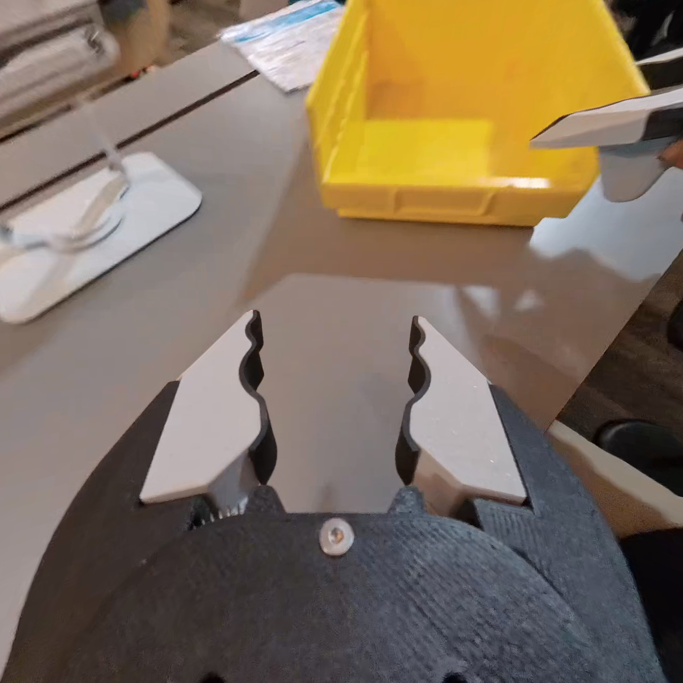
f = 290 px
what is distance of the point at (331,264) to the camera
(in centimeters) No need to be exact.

That's 27 centimeters.

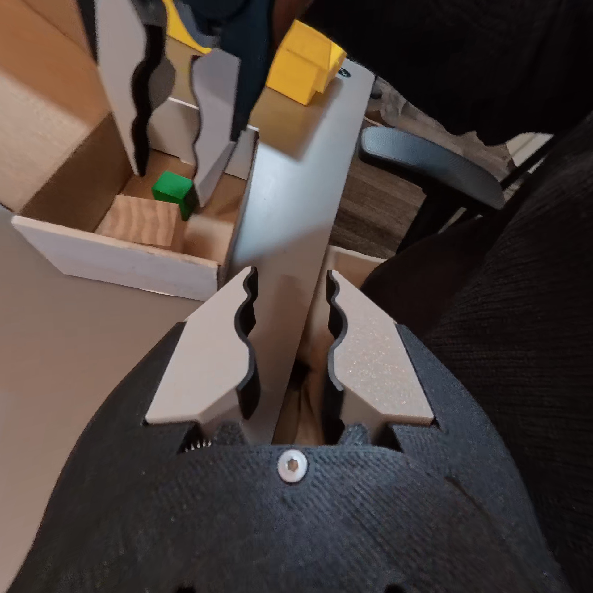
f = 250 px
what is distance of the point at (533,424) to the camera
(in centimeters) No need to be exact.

That's 14 centimeters.

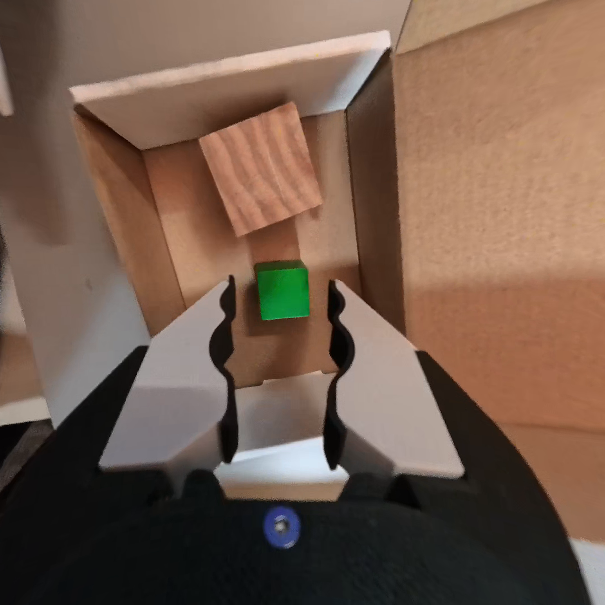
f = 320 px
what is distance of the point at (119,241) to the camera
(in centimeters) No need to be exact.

That's 11 centimeters.

